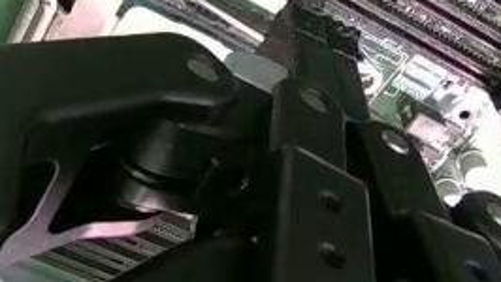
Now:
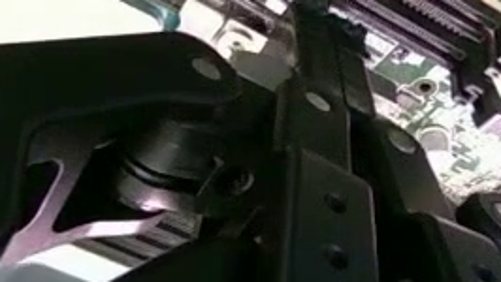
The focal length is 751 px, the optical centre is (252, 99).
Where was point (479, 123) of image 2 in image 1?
out of view
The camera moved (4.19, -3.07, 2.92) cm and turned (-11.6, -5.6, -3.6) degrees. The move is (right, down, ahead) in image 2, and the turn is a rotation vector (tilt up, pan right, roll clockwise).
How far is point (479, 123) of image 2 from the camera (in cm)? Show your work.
Same point in image 1: out of view, so can't triangulate
Depth by eye ≈ 15.5 cm
